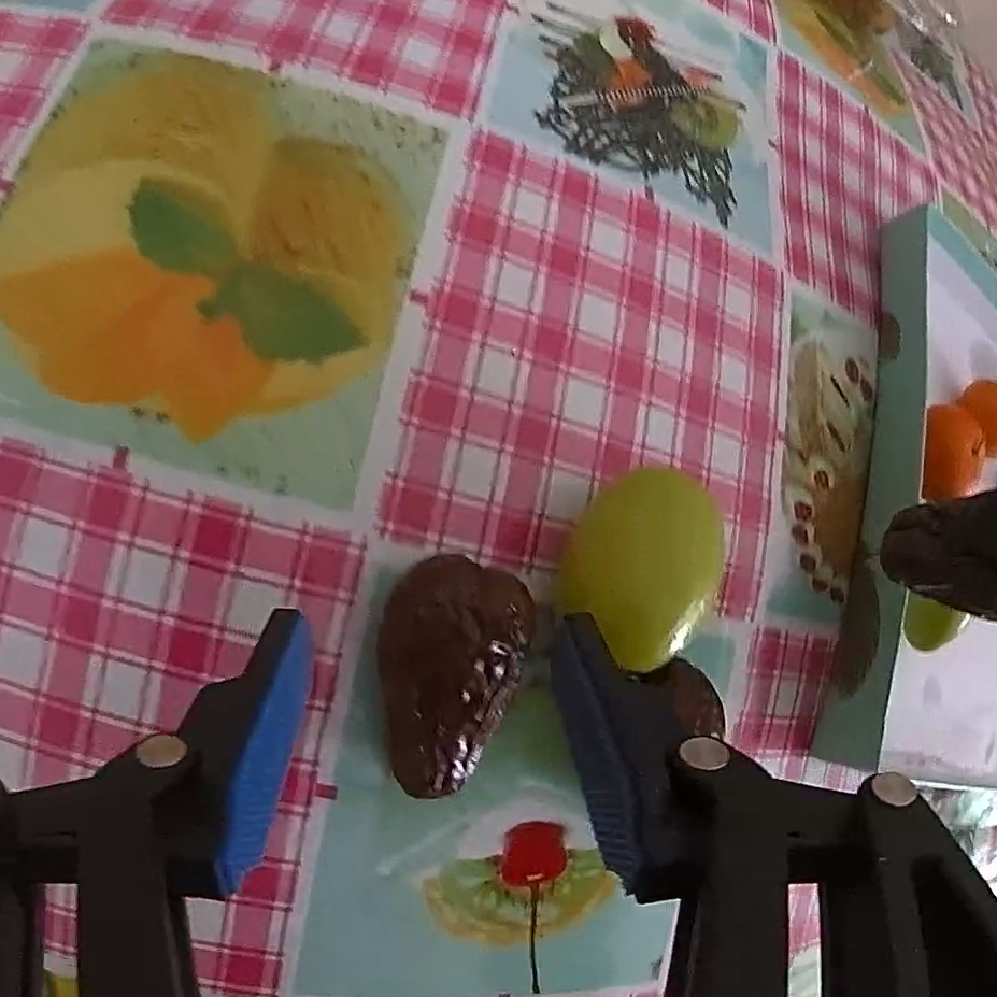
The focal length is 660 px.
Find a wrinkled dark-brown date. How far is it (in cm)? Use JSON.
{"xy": [458, 624], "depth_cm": 13.2}
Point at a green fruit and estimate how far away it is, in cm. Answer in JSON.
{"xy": [643, 556], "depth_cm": 13.9}
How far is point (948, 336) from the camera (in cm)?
24.2
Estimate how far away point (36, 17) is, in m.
0.148
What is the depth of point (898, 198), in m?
0.246
